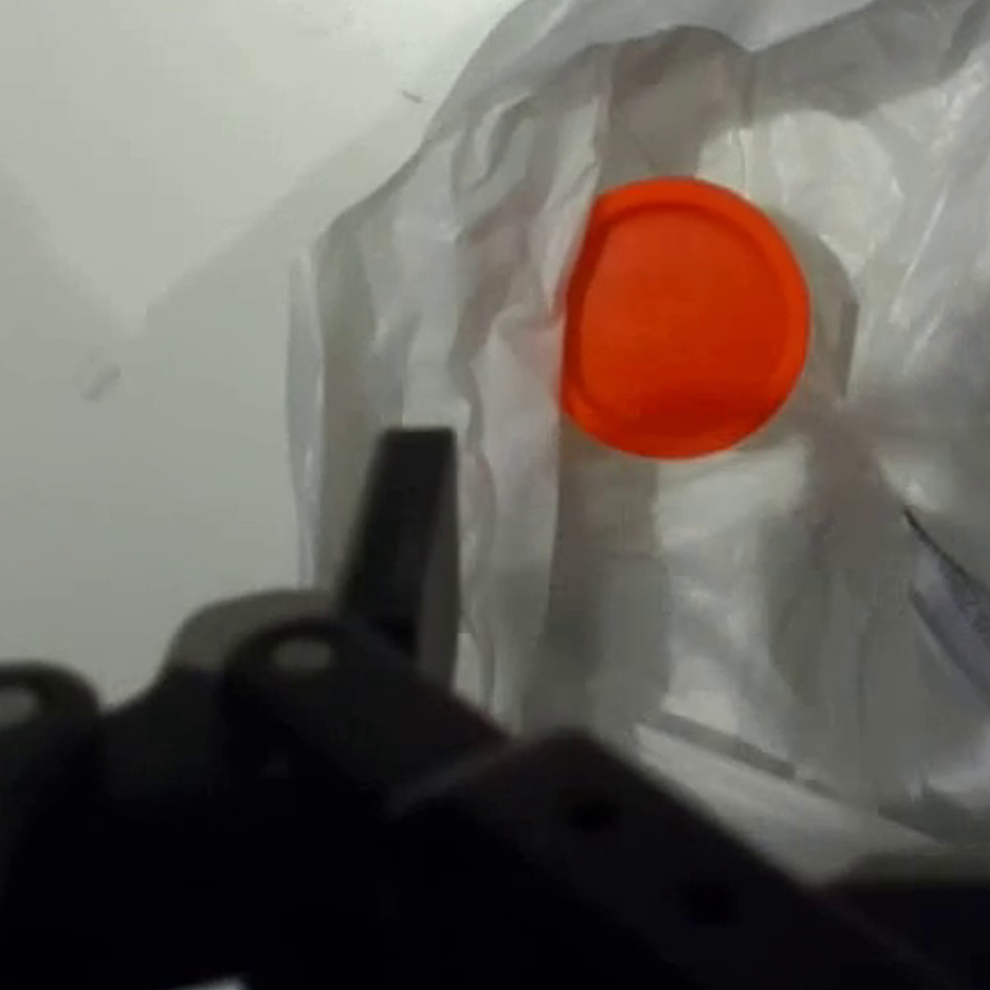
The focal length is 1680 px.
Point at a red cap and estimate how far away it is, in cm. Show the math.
Location: (682, 291)
Edges: (685, 179), (685, 456)
Apparent size = 456 - 179 = 277 px
Real size ~ 5.0 cm
Distance = focal length * real size / apparent size = 1680 * 5.0 / 277 = 30.3 cm
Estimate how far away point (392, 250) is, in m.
0.264
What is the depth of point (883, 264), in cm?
34.5
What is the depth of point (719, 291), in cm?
30.1
